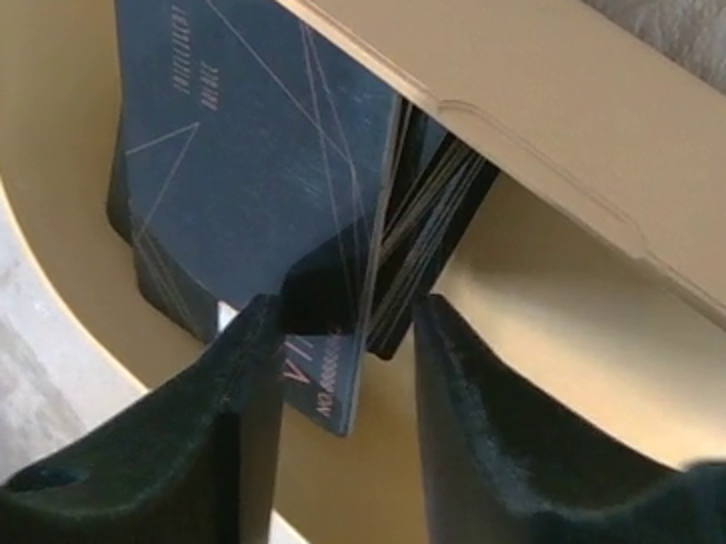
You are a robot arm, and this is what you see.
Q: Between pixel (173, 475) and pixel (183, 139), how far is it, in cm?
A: That's roughly 7.9 cm.
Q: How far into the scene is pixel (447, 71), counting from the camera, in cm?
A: Roughly 9.3 cm.
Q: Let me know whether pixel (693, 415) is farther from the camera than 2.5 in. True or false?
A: True
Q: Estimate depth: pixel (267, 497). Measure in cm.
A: About 11.4 cm from the camera.
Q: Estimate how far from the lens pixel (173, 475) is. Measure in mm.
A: 74 mm.
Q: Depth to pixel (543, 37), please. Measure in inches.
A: About 4.1 in from the camera.
